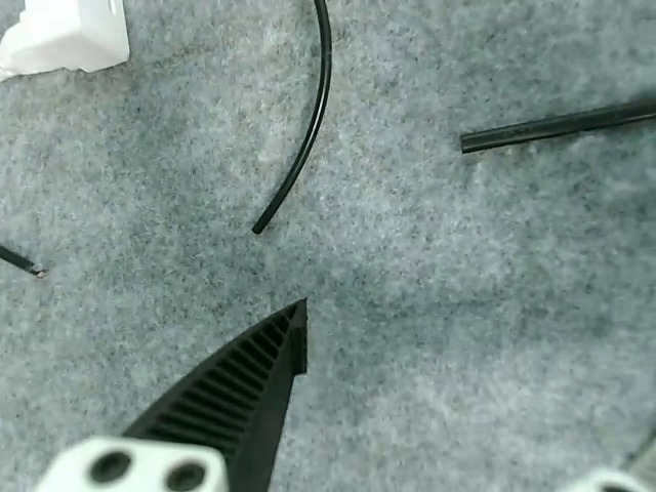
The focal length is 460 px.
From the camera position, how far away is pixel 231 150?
6.28 inches

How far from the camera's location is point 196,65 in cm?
16.5

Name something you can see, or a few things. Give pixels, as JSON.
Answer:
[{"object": "loose cable", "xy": [309, 134]}]

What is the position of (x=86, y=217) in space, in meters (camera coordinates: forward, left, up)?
(0.178, 0.093, 0.011)

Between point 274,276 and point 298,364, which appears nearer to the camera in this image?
point 298,364

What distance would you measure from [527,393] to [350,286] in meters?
0.058

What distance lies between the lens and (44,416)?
18.5cm

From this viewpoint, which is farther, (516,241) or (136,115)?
(136,115)

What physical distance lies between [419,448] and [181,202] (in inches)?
4.44

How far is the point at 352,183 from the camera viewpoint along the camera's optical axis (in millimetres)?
146

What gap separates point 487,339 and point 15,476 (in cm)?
19.6

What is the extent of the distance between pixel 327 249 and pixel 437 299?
37 millimetres

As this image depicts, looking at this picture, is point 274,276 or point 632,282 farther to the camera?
point 274,276

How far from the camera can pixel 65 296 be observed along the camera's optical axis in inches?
7.14

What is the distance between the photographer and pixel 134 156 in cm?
17.2

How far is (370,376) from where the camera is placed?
14.1 cm

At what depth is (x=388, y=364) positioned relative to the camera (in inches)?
5.49

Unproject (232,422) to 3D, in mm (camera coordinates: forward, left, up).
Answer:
(87, 18, -33)
